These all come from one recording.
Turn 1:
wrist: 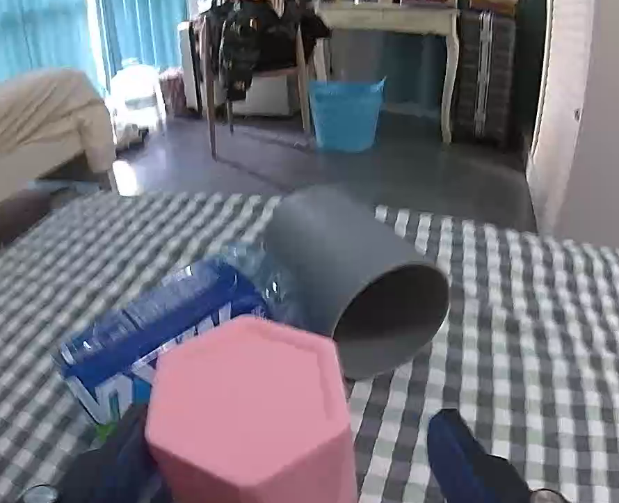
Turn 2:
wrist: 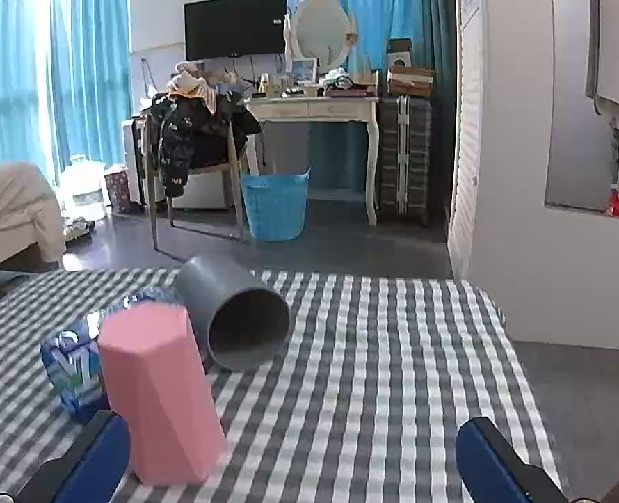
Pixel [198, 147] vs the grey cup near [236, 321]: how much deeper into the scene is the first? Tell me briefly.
By about 1479 mm.
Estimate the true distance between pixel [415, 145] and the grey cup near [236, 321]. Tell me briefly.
Just about 2056 mm.
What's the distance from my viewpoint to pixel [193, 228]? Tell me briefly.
2406 mm, roughly.
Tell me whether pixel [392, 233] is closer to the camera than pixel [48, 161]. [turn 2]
Yes
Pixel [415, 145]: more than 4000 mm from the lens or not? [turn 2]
No
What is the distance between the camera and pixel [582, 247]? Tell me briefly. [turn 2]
Looks like 1085 mm.
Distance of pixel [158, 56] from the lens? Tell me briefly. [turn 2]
2853 mm, roughly.
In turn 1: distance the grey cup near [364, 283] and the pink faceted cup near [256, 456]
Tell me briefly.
Approximately 106 mm.
